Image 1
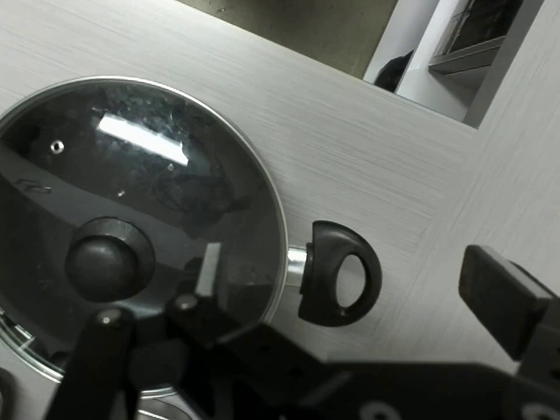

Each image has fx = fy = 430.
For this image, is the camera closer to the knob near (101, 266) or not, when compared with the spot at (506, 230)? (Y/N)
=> Y.
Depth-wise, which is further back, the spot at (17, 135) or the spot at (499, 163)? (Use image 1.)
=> Looking at the spot at (17, 135) and the spot at (499, 163), the one further back is the spot at (499, 163).
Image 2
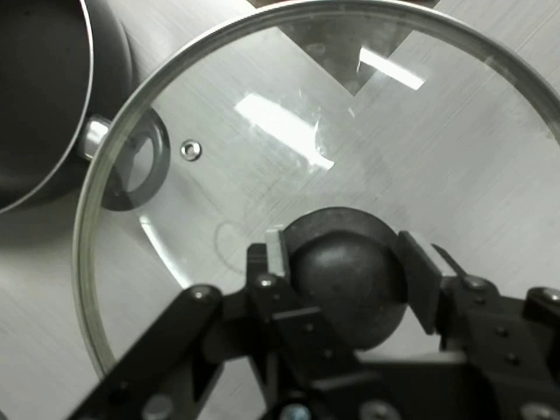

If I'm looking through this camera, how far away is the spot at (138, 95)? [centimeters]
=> Measured from the camera, the spot at (138, 95) is 18.8 centimeters away.
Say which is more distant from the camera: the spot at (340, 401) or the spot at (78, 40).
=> Of the pair the spot at (340, 401) and the spot at (78, 40), the one farther out is the spot at (78, 40).
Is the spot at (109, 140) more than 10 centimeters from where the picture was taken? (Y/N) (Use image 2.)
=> Y.
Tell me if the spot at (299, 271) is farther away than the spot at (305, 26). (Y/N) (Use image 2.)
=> N.
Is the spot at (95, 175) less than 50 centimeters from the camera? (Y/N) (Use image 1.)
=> Y.
